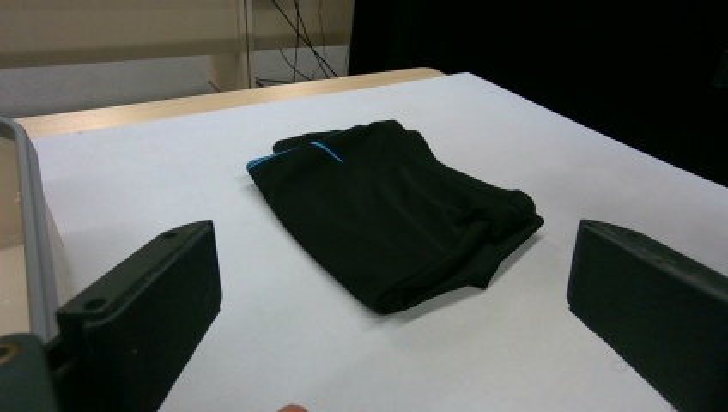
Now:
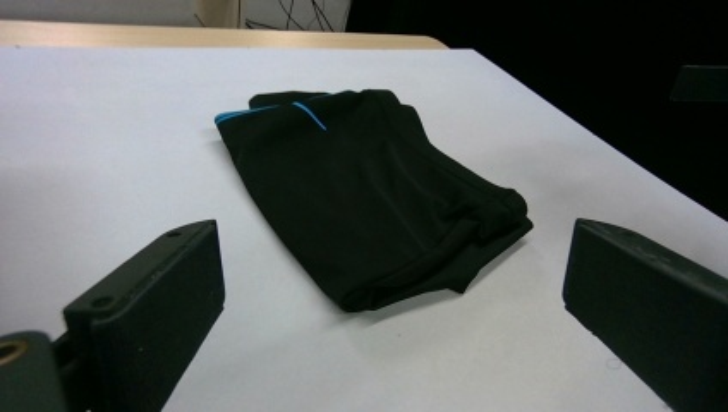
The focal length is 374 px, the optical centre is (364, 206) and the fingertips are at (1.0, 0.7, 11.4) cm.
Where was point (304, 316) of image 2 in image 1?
[345, 322]
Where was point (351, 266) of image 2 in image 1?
[379, 274]
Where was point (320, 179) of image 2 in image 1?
[342, 204]
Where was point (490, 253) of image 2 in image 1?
[506, 249]
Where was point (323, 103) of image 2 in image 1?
[337, 140]
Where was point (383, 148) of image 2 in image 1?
[395, 170]
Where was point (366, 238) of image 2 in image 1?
[390, 248]
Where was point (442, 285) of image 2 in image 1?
[464, 282]
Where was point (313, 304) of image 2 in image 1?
[351, 311]
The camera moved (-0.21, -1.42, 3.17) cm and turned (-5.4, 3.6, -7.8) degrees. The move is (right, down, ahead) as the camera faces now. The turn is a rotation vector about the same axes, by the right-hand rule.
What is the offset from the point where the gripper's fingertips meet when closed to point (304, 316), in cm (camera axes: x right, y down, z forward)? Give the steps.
In image 1: (345, 322)
Lens distortion: small
Without the rotation = (345, 322) rotated by (5.4, -3.6, 7.8) degrees = (309, 280)
Shift in y = 280 − 316 = -36 px
Pixels from centre = 280 − 206 = 74 px
Depth = (focal length × move down − pixels from centre × move ahead) / shift = (374 × (-1.42) − 74 × 3.17) / (-36) = (-531.08 − 234.58) / (-36) = -765.66 / (-36) = 21.3 cm
Right of the camera = (x − centre x) × depth / focal length = (304 − 364) × 21.3 / 374 = -3.4 cm
Down from the camera = (y − centre y) × depth / focal length = (316 − 206) × 21.3 / 374 = 6.3 cm
From the fingertips = (right, down, depth) − fingertips = (-3.4, 6.3, 21.3) − (1.0, 0.7, 11.4) = (-4.4, 5.6, 9.9) cm
Between the fingers? no
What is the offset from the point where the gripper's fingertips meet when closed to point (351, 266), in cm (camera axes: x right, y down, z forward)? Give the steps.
In image 1: (379, 274)
Lens distortion: small
Without the rotation = (379, 274) rotated by (5.4, -3.6, 7.8) degrees = (349, 238)
Shift in y = 238 − 266 = -28 px
Pixels from centre = 238 − 206 = 32 px
Depth = (focal length × move down − pixels from centre × move ahead) / shift = (374 × (-1.42) − 32 × 3.17) / (-28) = (-531.08 − 101.44) / (-28) = -632.52 / (-28) = 22.6 cm
Right of the camera = (x − centre x) × depth / focal length = (351 − 364) × 22.6 / 374 = -0.8 cm
Down from the camera = (y − centre y) × depth / focal length = (266 − 206) × 22.6 / 374 = 3.6 cm
From the fingertips = (right, down, depth) − fingertips = (-0.8, 3.6, 22.6) − (1.0, 0.7, 11.4) = (-1.8, 2.9, 11.2) cm
Between the fingers? no
